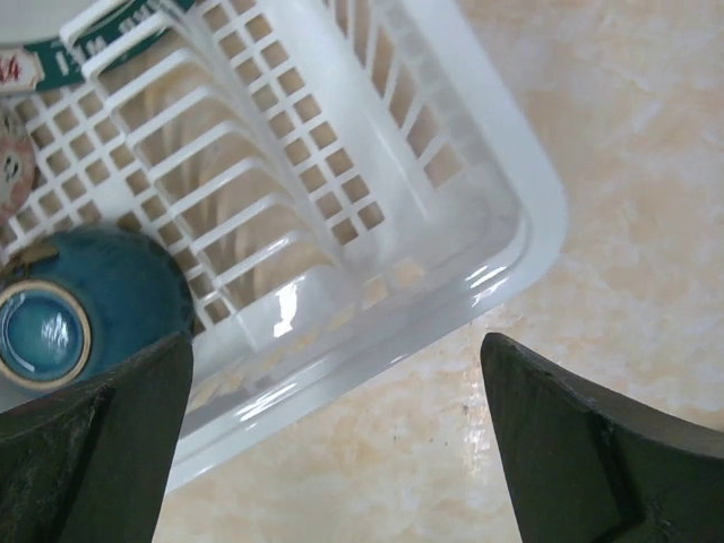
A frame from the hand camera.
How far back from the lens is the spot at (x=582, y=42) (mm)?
around 314 mm
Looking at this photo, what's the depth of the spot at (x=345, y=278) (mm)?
around 319 mm
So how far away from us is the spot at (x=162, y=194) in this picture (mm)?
around 320 mm
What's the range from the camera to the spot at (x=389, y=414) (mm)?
around 336 mm
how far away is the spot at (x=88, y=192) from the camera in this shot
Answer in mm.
around 320 mm
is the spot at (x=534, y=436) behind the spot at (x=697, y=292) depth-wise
no
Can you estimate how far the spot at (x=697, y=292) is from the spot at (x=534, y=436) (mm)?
around 282 mm
